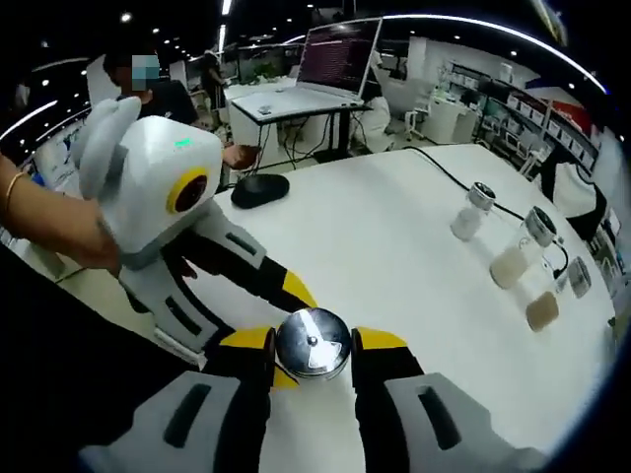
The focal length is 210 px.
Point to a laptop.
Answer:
[340,54]

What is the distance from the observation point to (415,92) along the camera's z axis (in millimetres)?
1800

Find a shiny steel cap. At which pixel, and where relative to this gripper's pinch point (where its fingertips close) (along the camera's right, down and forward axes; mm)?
[313, 342], offset (-11, 5, -21)

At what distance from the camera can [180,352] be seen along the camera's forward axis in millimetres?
81

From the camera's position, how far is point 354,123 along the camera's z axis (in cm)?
170.8

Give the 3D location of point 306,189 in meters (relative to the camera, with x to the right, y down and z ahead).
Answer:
(-0.012, -0.081, 0.354)

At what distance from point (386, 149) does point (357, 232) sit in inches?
71.38

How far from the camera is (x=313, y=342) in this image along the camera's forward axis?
0.106 metres

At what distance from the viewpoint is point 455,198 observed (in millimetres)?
351

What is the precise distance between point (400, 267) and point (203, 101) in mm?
4148

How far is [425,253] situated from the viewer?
255 millimetres

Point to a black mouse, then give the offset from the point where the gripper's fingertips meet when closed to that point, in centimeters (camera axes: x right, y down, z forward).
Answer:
(258, 189), offset (-9.8, -13.1, 19.4)

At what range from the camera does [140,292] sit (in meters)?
0.079

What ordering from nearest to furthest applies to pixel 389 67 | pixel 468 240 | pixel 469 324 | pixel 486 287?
pixel 469 324, pixel 486 287, pixel 468 240, pixel 389 67

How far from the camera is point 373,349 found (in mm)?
80

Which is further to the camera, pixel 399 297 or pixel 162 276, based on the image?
pixel 399 297

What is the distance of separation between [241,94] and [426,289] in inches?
80.04

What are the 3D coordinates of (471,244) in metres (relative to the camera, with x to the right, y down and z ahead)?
(0.258, 0.014, 0.265)

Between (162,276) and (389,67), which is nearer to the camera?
(162,276)

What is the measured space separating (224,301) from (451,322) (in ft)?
0.857
